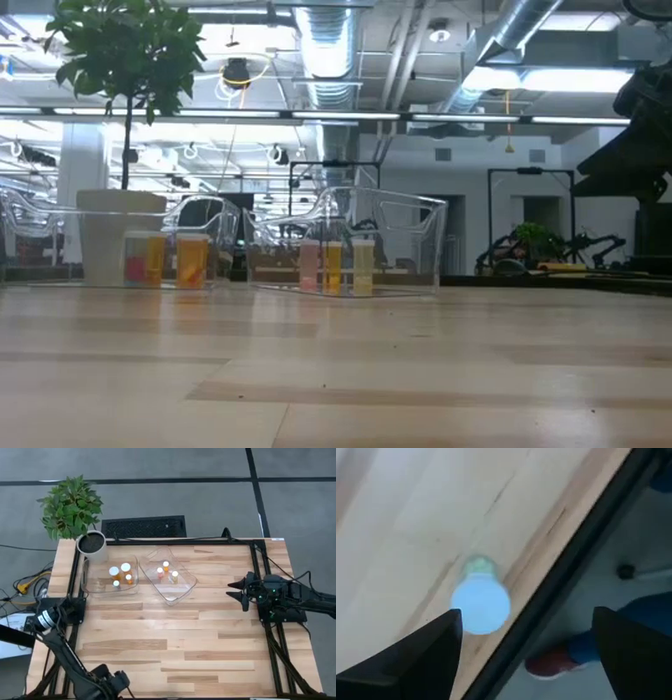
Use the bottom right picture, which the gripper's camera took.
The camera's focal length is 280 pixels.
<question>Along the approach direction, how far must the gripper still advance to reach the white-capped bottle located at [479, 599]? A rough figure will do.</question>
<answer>It's 16 mm.</answer>
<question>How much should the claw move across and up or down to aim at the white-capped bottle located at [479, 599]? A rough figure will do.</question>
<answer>Go 19 mm left and 1 mm up.</answer>
